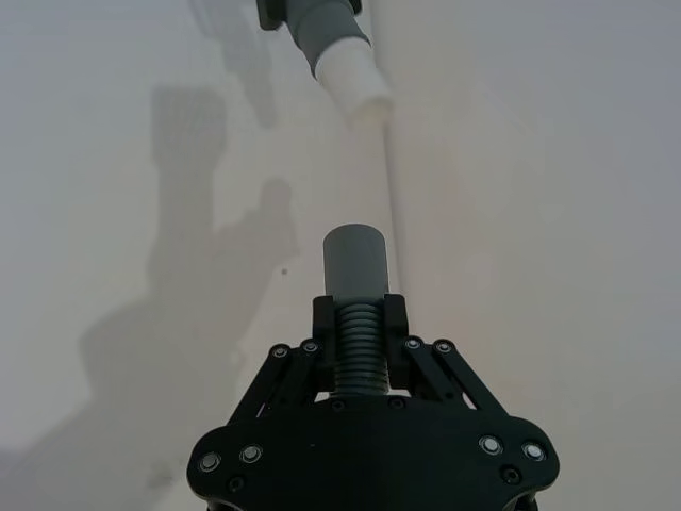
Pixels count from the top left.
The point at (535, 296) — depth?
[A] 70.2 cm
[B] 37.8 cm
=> [B] 37.8 cm
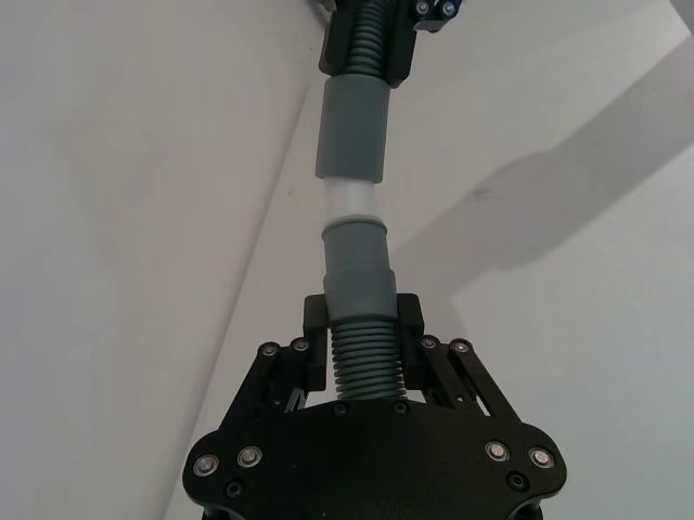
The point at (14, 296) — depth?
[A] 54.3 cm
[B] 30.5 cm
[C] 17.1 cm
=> [B] 30.5 cm
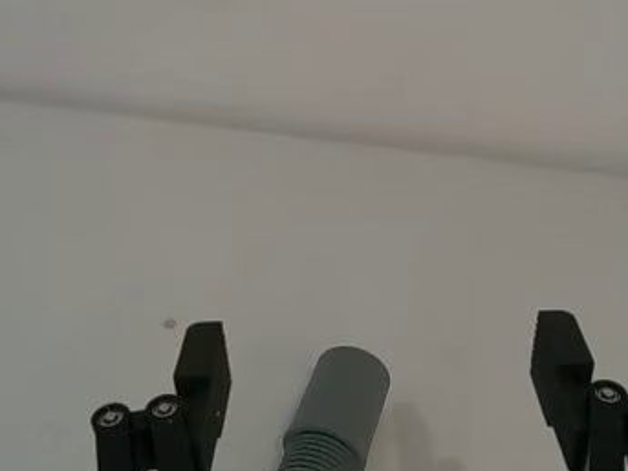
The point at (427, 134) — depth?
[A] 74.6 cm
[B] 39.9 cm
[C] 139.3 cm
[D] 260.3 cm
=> [B] 39.9 cm
